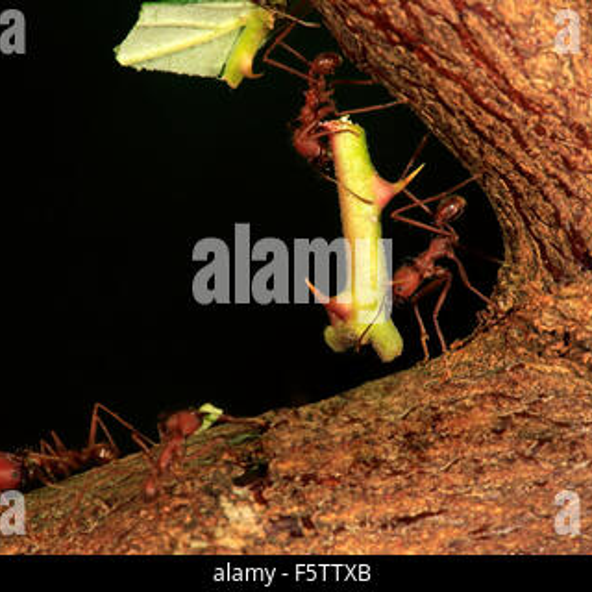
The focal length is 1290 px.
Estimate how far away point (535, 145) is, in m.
0.077
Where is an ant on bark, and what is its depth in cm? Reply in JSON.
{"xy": [431, 258], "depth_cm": 9.7}
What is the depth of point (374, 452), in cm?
7.6
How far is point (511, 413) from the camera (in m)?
0.077
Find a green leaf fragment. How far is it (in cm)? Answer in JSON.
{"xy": [363, 248], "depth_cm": 8.7}
